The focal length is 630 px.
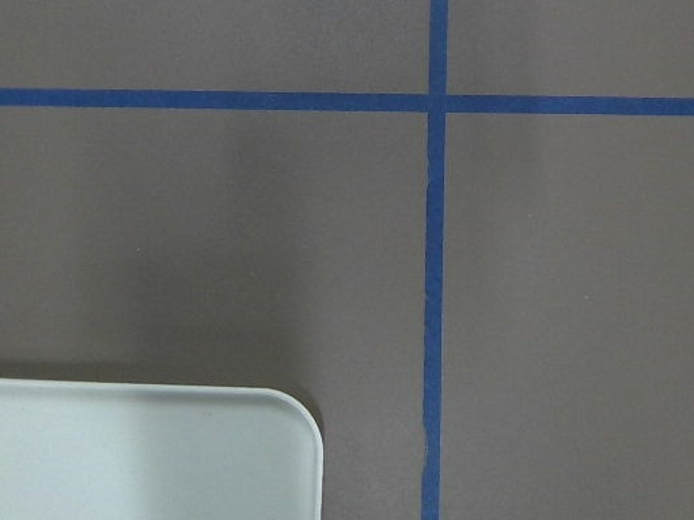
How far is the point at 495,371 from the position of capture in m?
0.35

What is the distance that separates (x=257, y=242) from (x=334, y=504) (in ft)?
0.50

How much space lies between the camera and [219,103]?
1.143 feet

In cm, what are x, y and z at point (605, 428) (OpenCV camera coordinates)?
(14.4, 9.4, 34.9)

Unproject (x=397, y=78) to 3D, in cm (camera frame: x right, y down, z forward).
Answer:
(2.8, -10.2, 34.5)

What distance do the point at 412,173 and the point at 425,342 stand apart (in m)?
0.10

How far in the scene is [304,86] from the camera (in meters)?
0.35

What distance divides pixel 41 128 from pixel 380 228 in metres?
0.20

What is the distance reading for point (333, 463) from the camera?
35.4 centimetres

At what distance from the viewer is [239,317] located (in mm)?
353

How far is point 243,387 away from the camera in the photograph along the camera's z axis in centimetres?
35.4

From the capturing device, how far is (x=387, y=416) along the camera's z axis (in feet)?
1.16

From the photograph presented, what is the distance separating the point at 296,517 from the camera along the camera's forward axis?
35.2 cm

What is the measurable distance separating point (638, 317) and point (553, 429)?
0.08m

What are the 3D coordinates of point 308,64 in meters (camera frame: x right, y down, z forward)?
(-0.021, -0.109, 0.346)

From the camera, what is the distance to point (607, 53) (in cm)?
34.1

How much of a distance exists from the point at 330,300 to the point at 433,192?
8.4 centimetres

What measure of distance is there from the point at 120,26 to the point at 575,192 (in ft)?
0.89
